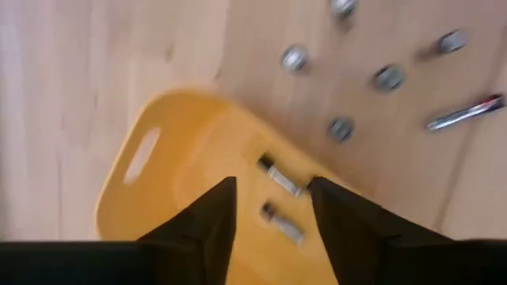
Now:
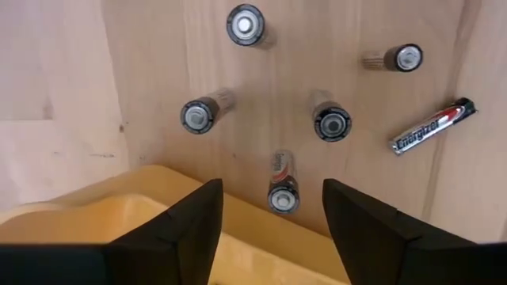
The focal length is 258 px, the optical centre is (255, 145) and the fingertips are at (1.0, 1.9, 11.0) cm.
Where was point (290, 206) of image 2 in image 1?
[345, 132]
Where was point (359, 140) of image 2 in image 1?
[402, 118]
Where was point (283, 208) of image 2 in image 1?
[340, 132]
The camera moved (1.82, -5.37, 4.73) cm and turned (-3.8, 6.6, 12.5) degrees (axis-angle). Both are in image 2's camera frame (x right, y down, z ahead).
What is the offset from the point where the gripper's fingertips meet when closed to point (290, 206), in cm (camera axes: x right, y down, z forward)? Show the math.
Match in image 1: (345, 132)
Lens distortion: small
With the camera's turn undone = (345, 132) rotated by (3.8, -6.6, -12.5) degrees = (307, 100)
Shift in y = 100 − 206 = -106 px
Pixels from centre = 100 − 145 = -45 px
Depth = (focal length × move down − pixels from centre × move ahead) / shift = (258 × (-5.37) − (-45) × 4.73) / (-106) = (-1385.46 − (-212.85)) / (-106) = -1172.61 / (-106) = 11.1 cm
Right of the camera = (x − centre x) × depth / focal length = (290 − 255) × 11.1 / 258 = 1.5 cm
Down from the camera = (y − centre y) × depth / focal length = (206 − 145) × 11.1 / 258 = 2.6 cm
Offset = (right, down, depth) − fingertips = (1.5, 2.6, 11.1) − (1.0, 1.9, 11.0) = (0.5, 0.7, 0.1) cm
Between the fingers? yes
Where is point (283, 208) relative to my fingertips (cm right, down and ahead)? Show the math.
Match in image 1: (340, 132)
Lens distortion: small
With the camera's turn undone = (340, 132) rotated by (3.8, -6.6, -12.5) degrees = (302, 101)
Shift in y = 101 − 208 = -107 px
Pixels from centre = 101 − 145 = -44 px
Depth = (focal length × move down − pixels from centre × move ahead) / shift = (258 × (-5.37) − (-44) × 4.73) / (-107) = (-1385.46 − (-208.12)) / (-107) = -1177.34 / (-107) = 11.0 cm
Right of the camera = (x − centre x) × depth / focal length = (283 − 255) × 11.0 / 258 = 1.2 cm
Down from the camera = (y − centre y) × depth / focal length = (208 − 145) × 11.0 / 258 = 2.7 cm
Offset = (right, down, depth) − fingertips = (1.2, 2.7, 11.0) − (1.0, 1.9, 11.0) = (0.2, 0.8, 0.0) cm
Between the fingers? yes
